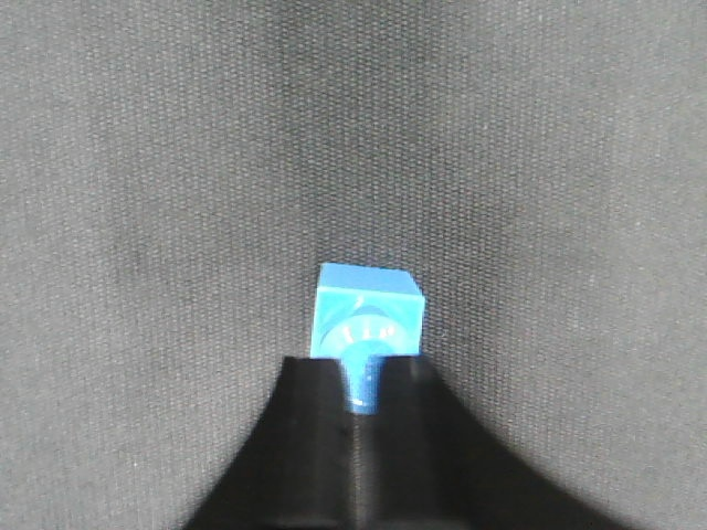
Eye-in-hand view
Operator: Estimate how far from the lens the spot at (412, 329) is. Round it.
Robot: ~15 centimeters
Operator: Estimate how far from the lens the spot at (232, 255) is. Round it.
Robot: ~18 centimeters
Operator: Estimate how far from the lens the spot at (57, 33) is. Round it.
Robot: ~17 centimeters
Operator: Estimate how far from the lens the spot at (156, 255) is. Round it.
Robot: ~18 centimeters
